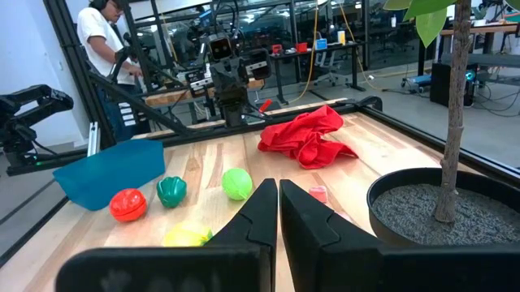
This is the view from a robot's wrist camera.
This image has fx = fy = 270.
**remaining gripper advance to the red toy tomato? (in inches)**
Approx. 10.2in

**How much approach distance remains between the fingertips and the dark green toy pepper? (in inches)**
Approx. 11.7in

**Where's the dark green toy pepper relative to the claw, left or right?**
Left

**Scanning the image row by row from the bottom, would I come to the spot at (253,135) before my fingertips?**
No

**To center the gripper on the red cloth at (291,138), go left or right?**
Right

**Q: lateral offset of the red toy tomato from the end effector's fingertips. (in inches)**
Left: 8.6in

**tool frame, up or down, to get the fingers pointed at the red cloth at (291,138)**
Down

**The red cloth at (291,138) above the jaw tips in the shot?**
Yes

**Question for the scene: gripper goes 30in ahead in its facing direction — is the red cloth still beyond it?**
No

